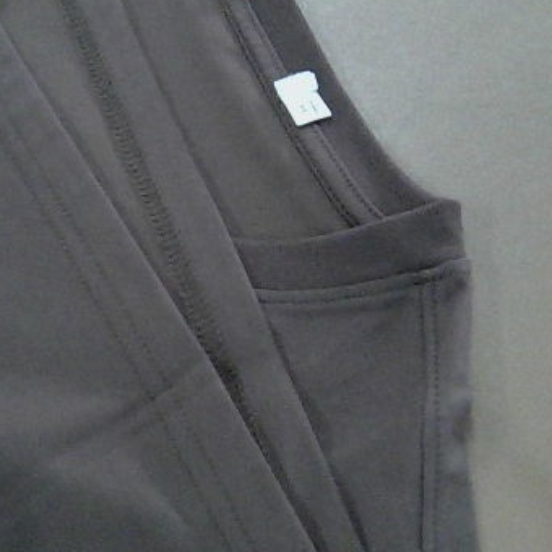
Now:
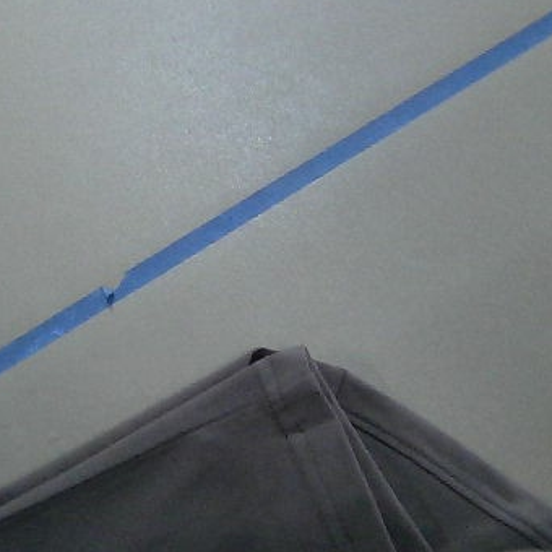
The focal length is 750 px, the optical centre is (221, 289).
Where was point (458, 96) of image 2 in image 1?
out of view
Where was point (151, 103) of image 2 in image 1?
out of view
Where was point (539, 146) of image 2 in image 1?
out of view
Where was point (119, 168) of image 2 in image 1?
out of view
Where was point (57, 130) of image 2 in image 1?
out of view
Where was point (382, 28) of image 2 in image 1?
out of view
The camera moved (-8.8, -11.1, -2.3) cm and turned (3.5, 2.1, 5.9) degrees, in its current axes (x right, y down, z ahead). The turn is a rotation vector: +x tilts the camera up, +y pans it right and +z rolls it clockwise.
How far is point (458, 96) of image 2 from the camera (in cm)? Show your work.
In image 1: out of view, so can't triangulate
Depth by eye ≈ 33.1 cm
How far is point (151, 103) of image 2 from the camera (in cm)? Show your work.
In image 1: out of view, so can't triangulate
Depth by eye ≈ 35.4 cm
